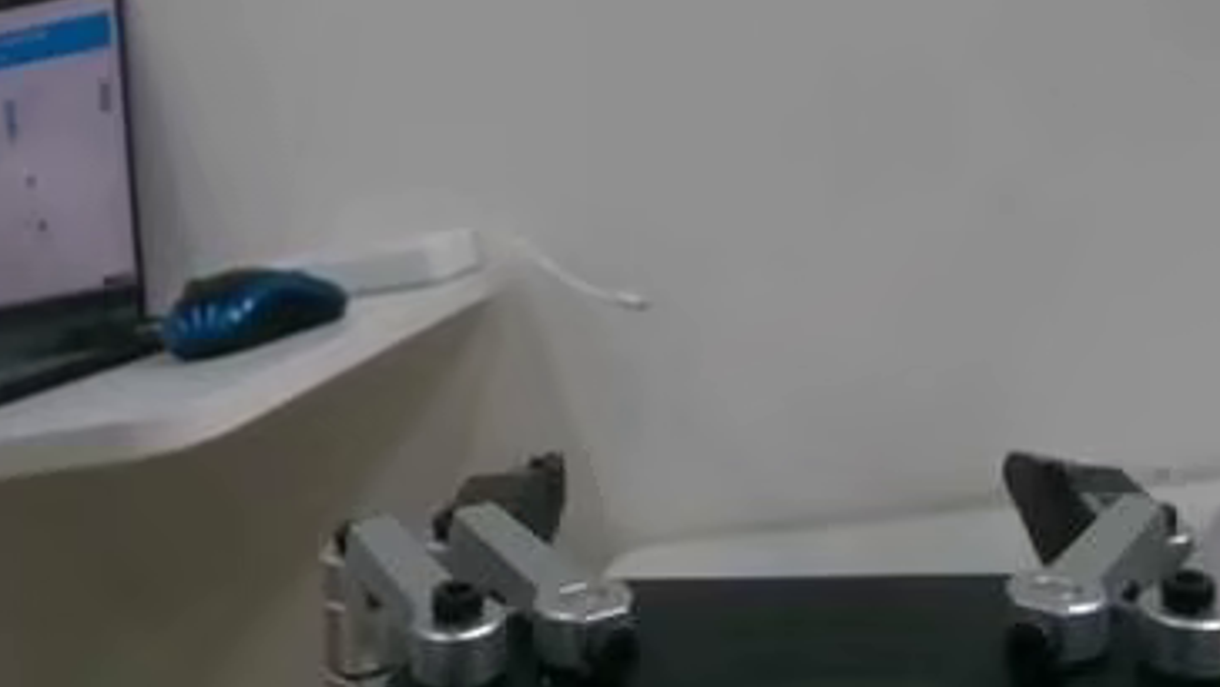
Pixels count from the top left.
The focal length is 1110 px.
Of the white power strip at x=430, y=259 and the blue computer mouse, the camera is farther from the white power strip.
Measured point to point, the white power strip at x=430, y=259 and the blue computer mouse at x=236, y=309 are 14.7 cm apart.
